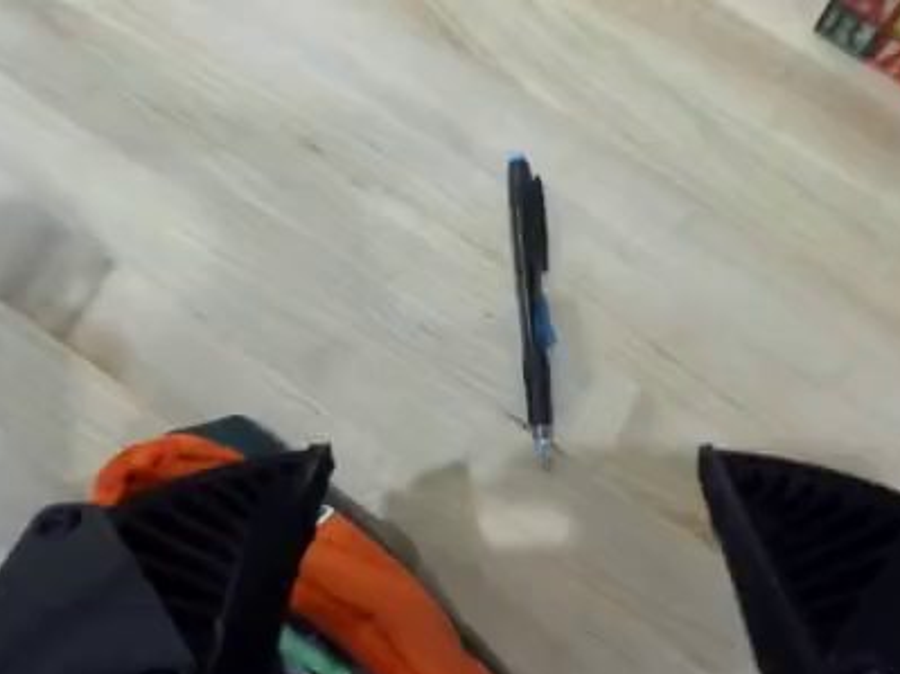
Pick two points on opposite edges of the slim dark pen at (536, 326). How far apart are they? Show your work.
Actual size ~ 14.6 cm
Edges: (522, 155), (548, 463)
Size in pixels = sqrt((548 - 522)**2 + (463 - 155)**2) = 309 px
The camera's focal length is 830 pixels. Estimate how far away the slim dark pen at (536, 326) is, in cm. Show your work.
Distance = focal length * actual size / size in pixels = 830 * 14.6 / 309 = 39.2 cm
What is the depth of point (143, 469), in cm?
33.0
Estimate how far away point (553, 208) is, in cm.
39.6
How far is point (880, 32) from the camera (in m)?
0.38
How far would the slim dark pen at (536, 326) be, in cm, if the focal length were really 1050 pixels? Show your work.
Distance = focal length * actual size / size in pixels = 1050 * 14.6 / 309 = 49.6 cm
